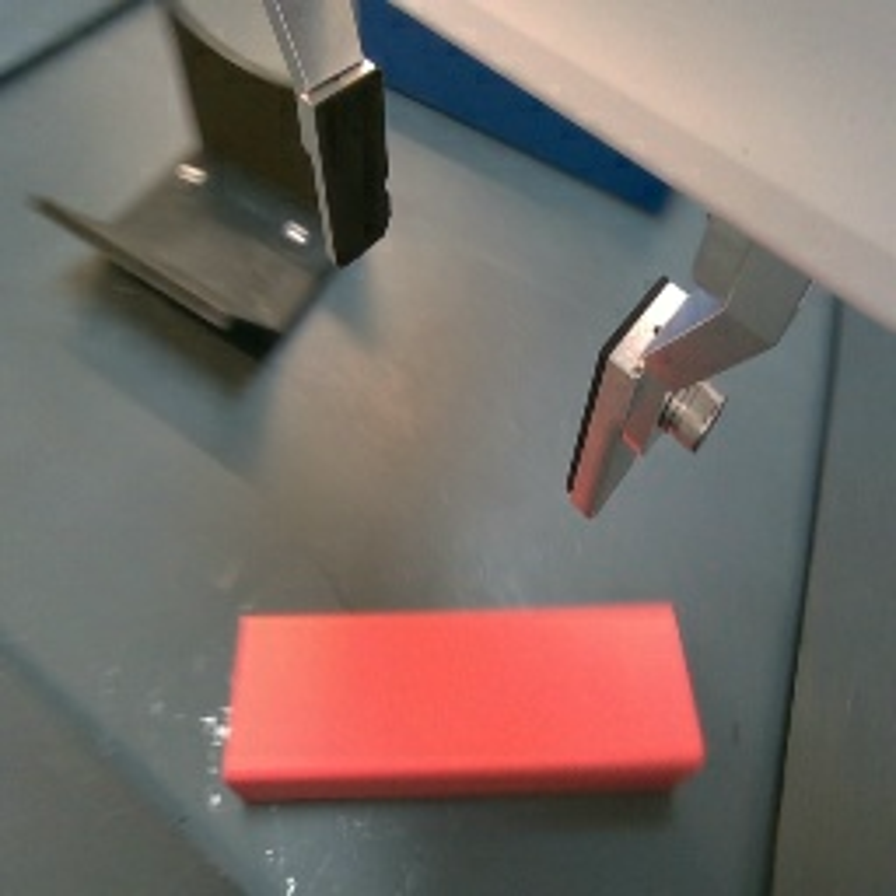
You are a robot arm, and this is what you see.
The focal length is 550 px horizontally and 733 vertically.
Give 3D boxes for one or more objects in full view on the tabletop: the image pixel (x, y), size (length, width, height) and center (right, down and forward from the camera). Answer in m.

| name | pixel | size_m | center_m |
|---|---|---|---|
| red rectangular block | [596, 698] | [0.149, 0.042, 0.026] | [0.005, 0.067, 0.188] |

